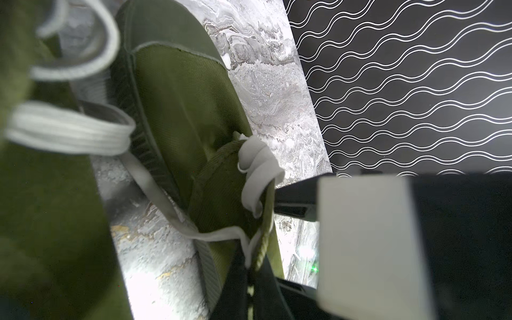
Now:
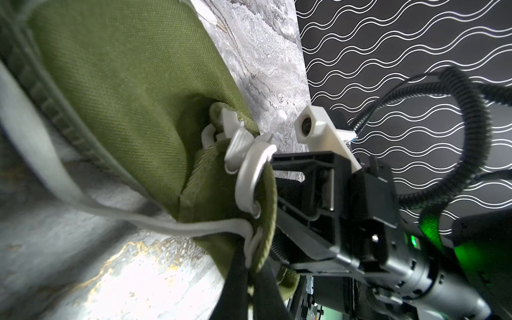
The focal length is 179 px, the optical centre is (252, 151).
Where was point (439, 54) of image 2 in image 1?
[440, 53]
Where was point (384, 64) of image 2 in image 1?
[384, 67]
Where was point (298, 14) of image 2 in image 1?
[293, 25]
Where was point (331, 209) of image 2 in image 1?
moved
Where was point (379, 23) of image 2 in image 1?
[375, 27]
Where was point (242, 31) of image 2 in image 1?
[245, 89]
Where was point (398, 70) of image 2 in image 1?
[399, 71]
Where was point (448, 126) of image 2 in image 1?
[453, 121]
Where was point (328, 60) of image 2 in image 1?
[327, 67]
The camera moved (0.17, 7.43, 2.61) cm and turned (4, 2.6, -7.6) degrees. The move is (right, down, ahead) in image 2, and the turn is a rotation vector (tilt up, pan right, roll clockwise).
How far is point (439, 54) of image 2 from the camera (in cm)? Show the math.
Match in image 1: (440, 53)
Lens distortion: small, but non-square pixels can throw off triangulation
Estimated depth ≈ 35.8 cm
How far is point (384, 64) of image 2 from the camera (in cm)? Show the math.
Match in image 1: (384, 67)
Lens distortion: small, but non-square pixels can throw off triangulation
Estimated depth ≈ 40.7 cm
